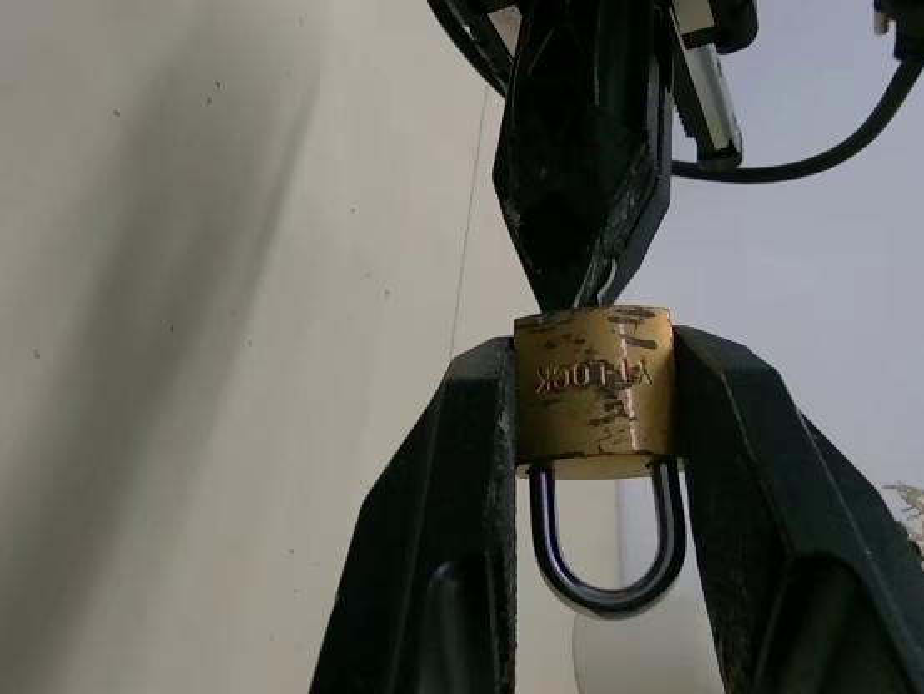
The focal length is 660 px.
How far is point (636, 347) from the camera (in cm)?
9.3
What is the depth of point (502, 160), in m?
0.112
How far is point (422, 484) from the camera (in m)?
0.067
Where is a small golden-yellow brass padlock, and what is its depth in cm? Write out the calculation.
Location: (594, 367)
Edges: (593, 310), (598, 478)
Apparent span = √((598 - 593)² + (478 - 310)²) = 168 px
True span ≈ 2.5 cm
Distance from the camera = focal length × true span / apparent span = 660 × 2.5 / 168 = 9.8 cm
